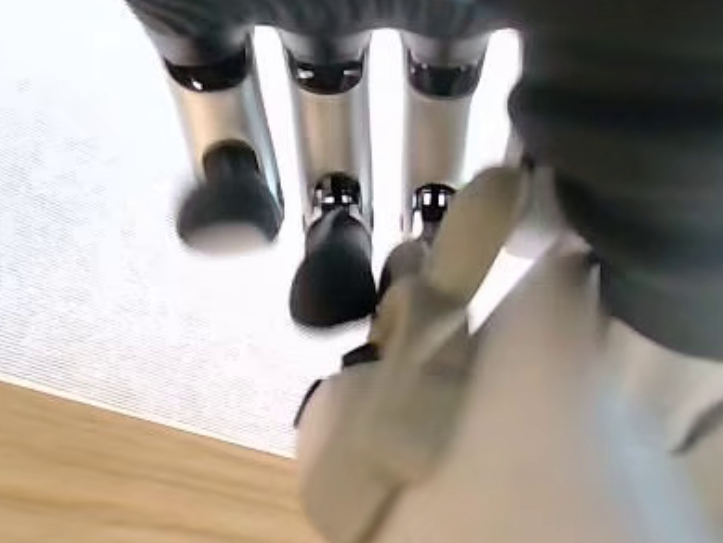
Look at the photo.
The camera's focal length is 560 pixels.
> Looking at this photo, is the surface at x=138, y=238 farther from the camera than the surface at x=642, y=365? Return a boolean.
True
> Give the depth of the surface at x=608, y=244 relative to the camera. Measure in cm.
Roughly 6.1 centimetres from the viewpoint.
> I'd like to know which is nearer the camera: the surface at x=541, y=463 or the surface at x=15, y=12.
It looks like the surface at x=541, y=463 is nearer.
> Based on this photo, what's the distance between the surface at x=541, y=463 and the surface at x=138, y=238, in cm?
Somewhere around 9.8 centimetres.
